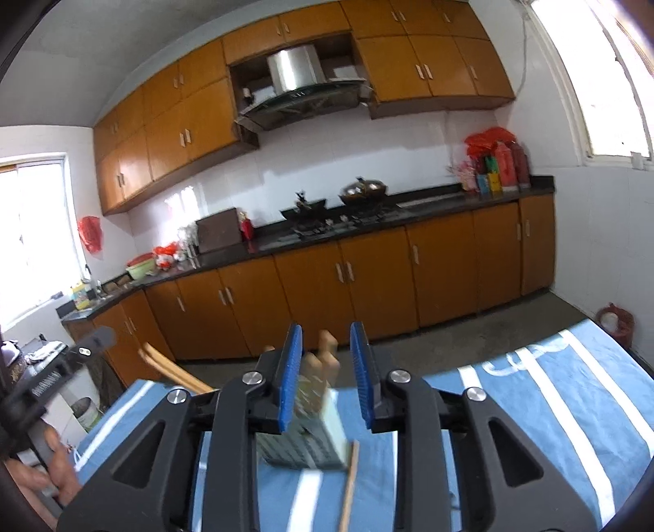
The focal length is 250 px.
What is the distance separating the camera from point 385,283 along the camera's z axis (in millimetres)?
1420

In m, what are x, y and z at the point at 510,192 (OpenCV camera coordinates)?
(1.230, -0.494, 1.309)

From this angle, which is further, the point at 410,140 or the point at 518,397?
the point at 410,140

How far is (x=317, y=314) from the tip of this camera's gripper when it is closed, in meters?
1.40

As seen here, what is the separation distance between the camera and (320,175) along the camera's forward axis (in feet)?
5.94

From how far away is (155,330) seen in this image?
1.61 meters

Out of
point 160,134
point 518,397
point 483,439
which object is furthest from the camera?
point 160,134

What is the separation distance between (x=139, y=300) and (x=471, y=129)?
2.93 metres

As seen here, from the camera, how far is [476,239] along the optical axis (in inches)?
51.05

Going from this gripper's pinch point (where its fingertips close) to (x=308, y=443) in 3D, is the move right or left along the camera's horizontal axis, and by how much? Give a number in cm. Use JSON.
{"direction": "left", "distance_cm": 2.4}

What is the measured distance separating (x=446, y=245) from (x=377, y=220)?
0.43 m

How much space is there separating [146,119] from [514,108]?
2.87m

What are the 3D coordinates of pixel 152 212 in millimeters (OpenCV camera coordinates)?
(-1710, -523, 2009)

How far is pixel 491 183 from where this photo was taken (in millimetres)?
1486

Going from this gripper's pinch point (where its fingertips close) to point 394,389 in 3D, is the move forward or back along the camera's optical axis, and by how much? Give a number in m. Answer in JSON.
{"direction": "back", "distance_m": 0.056}

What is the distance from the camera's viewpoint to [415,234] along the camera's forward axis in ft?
4.35

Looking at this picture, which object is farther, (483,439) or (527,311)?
(527,311)

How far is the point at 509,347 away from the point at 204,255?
220.5 cm

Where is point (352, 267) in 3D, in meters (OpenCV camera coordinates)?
(0.145, 0.005, 1.405)

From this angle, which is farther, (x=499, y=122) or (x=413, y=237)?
(x=499, y=122)

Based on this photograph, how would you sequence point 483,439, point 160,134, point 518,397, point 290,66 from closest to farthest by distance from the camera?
point 483,439, point 518,397, point 290,66, point 160,134

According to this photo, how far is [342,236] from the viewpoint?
1360 mm

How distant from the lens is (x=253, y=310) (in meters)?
1.53

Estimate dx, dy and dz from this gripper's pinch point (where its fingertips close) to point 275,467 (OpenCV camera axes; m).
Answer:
(-0.079, 0.269, 0.160)

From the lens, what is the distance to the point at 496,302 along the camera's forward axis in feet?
4.61

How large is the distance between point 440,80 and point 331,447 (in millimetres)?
1882

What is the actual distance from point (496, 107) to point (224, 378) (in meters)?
2.94
